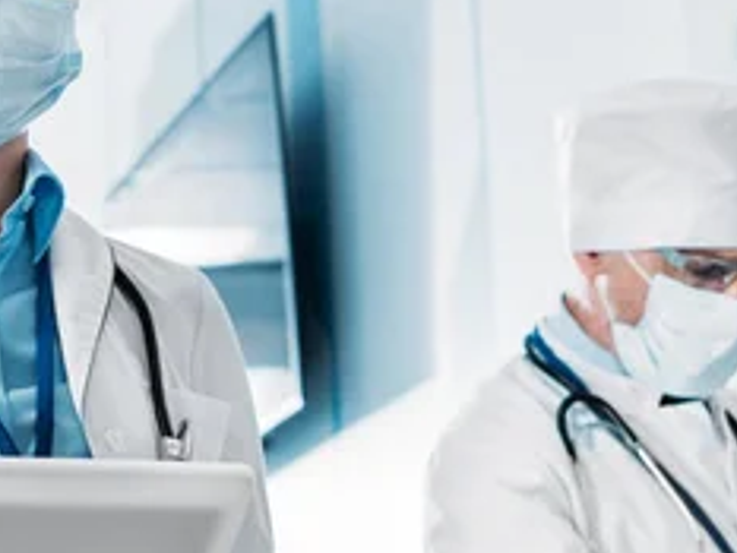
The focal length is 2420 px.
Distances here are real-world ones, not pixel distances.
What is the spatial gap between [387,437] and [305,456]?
0.50 metres

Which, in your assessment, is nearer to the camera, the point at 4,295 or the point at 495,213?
the point at 4,295

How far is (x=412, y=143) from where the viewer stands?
3.93 metres

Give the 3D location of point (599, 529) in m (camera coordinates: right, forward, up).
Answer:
(0.21, 2.21, -0.23)

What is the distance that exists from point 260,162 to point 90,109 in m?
1.94

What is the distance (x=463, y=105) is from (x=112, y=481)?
2459 millimetres

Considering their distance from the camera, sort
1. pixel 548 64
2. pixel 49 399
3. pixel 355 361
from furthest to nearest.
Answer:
pixel 355 361
pixel 548 64
pixel 49 399

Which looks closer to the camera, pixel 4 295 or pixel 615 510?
pixel 4 295

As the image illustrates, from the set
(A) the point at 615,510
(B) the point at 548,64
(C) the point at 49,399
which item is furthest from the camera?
(B) the point at 548,64

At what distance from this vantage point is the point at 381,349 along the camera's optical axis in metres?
4.04

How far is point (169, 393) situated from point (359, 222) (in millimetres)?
2588

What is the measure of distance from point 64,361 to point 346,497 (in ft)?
8.79

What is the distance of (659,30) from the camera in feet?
10.1

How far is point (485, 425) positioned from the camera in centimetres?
228

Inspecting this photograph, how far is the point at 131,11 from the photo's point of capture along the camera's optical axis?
18.9ft

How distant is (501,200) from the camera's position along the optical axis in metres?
3.54

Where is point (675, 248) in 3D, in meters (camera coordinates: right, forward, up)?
(0.29, 2.33, 0.03)

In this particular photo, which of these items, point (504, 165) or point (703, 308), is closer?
point (703, 308)

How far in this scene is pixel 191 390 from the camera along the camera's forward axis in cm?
163

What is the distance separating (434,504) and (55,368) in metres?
0.77

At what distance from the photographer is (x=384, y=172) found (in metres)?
4.06

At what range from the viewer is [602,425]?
2.27 meters

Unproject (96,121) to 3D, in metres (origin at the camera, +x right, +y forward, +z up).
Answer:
(-0.69, 6.14, 0.39)
